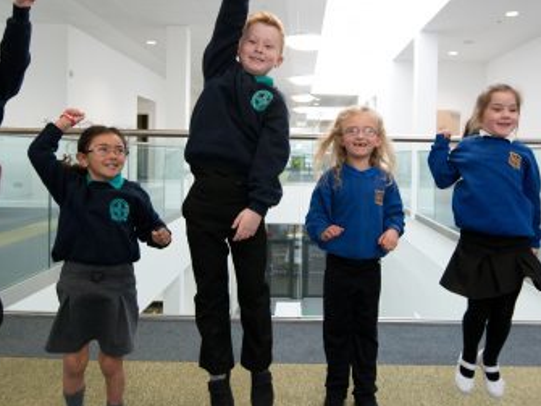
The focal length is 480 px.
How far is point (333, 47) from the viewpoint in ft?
46.4

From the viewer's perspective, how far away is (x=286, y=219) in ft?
17.9

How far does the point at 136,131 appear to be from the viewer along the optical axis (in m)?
2.96

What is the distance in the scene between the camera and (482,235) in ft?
6.52

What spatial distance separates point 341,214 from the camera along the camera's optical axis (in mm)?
1949

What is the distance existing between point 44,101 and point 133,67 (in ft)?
14.3

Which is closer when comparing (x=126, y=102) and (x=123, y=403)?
(x=123, y=403)

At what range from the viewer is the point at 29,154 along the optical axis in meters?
1.86

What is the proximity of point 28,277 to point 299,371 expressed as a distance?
2583mm

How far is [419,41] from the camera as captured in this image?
356 inches

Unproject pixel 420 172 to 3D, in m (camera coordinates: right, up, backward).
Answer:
(2.03, 0.42, -6.31)

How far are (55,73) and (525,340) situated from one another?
9.45 metres

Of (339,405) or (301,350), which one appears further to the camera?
(301,350)

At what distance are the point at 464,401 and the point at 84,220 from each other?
5.90ft

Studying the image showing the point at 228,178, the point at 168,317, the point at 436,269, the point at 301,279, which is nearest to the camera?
the point at 228,178

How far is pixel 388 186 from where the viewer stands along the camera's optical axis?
197 centimetres

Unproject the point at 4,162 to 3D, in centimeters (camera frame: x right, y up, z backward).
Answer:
(-213, 34, -402)

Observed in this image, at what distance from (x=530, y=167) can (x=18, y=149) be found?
3.73m

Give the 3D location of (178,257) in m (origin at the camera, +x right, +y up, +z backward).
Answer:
(-1.26, -0.74, -6.83)

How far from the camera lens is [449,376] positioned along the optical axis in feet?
7.92

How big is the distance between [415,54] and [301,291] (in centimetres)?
515

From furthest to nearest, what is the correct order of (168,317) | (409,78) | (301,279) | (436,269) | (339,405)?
(409,78) > (301,279) > (436,269) > (168,317) > (339,405)

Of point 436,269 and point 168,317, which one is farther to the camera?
point 436,269
